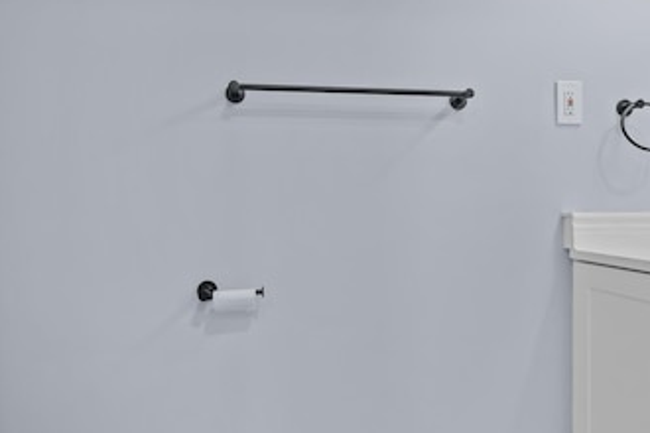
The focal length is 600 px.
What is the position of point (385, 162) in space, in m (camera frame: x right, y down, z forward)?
(0.16, -0.14, 1.55)

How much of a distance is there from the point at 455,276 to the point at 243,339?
577 millimetres

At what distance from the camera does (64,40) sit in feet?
4.68

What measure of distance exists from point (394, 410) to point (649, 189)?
0.94 metres

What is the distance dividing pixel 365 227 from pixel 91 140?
2.30 feet

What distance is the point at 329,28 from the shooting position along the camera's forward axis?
4.99ft

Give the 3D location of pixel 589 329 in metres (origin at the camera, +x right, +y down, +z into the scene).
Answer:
(0.68, 0.29, 1.53)

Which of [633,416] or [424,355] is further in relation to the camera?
[424,355]

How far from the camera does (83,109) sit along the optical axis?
1.44 meters

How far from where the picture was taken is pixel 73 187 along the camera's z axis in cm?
144

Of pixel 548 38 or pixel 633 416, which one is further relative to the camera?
pixel 548 38

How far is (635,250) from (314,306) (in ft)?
2.74

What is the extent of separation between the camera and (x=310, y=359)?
154 cm

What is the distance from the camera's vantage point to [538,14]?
161 cm

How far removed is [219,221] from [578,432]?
1093 millimetres

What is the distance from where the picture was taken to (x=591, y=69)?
164cm

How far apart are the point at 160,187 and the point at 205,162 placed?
125 millimetres

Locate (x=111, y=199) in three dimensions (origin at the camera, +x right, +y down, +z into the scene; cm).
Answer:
(-51, -4, 145)

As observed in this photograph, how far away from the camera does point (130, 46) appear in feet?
4.75

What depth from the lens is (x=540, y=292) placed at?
1.62 metres

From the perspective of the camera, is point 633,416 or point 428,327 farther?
point 428,327
